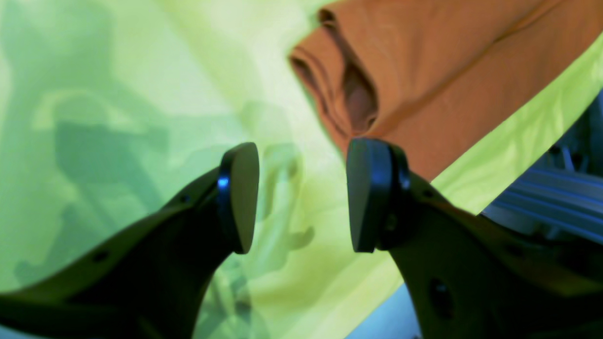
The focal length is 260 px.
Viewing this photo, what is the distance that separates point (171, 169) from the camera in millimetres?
155

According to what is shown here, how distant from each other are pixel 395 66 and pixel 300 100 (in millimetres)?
73

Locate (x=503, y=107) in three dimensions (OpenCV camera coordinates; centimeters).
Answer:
(19.7, -6.1, 25.1)

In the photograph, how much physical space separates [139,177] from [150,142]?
0.067 feet

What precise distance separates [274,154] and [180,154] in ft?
0.18

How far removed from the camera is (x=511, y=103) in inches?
10.03

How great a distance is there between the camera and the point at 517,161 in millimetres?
283

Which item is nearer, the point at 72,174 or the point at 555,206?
the point at 72,174

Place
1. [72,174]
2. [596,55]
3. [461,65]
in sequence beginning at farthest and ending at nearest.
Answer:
[596,55]
[461,65]
[72,174]

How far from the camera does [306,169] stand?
0.19 meters

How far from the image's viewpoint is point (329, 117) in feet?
0.60

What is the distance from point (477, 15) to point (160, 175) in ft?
0.87

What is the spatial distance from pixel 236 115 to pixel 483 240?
0.14m

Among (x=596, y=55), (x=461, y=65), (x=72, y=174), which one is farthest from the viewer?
(x=596, y=55)

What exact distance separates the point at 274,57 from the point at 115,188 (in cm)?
11.7

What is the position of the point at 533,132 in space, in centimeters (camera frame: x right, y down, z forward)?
(25.7, -4.1, 28.3)

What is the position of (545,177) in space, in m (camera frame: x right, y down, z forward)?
(0.358, 0.012, 0.372)

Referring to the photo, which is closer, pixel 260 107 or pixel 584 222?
pixel 260 107

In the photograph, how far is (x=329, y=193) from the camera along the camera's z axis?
7.67 inches

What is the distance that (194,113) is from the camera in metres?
0.15

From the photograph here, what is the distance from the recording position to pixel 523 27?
23.9cm

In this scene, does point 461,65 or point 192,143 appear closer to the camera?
point 192,143

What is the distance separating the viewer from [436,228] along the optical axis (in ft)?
0.24
